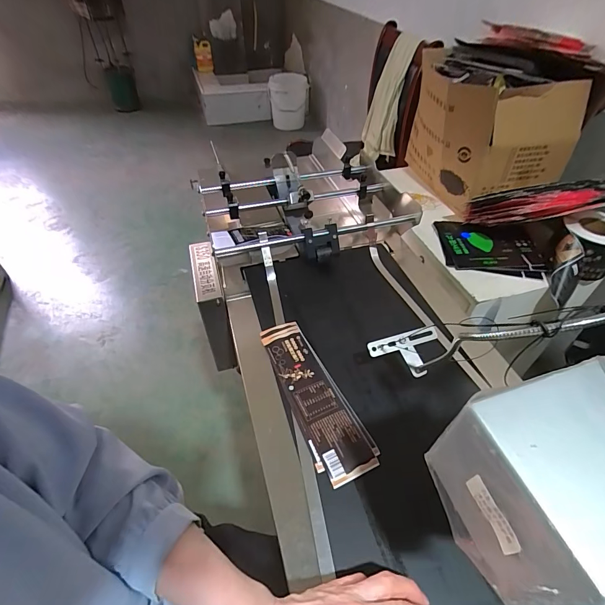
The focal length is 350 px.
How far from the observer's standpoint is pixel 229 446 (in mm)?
1105

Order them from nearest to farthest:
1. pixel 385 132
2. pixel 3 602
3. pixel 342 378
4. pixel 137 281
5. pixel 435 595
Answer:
1. pixel 3 602
2. pixel 435 595
3. pixel 342 378
4. pixel 385 132
5. pixel 137 281

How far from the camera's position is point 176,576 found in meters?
0.290

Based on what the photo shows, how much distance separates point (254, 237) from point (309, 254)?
0.142 m

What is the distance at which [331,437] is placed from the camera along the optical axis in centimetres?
44.9

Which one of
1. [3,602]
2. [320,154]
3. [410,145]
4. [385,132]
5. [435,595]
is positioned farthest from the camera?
[385,132]

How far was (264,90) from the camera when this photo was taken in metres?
2.275

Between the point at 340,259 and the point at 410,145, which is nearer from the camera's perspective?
the point at 340,259

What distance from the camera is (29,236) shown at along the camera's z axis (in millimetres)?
1853

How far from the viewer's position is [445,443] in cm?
24.2

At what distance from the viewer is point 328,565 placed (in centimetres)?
36.2

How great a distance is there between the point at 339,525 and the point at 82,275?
5.714ft

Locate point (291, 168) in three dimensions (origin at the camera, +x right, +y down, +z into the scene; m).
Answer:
(-0.024, -0.293, 0.763)

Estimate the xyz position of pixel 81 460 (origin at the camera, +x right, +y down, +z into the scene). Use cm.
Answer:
(-19.9, 14.3, 31.4)

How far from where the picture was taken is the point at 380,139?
1376mm

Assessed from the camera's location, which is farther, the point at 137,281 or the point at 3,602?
the point at 137,281

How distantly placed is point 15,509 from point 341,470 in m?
0.314

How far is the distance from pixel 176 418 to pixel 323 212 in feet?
2.722

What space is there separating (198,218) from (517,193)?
1609 millimetres

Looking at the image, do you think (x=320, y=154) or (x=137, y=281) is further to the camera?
(x=137, y=281)

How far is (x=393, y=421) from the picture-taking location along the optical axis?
0.471 meters

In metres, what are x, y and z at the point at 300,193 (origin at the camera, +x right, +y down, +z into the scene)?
(-0.003, -0.218, 0.696)

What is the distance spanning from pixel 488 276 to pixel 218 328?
66.1 cm
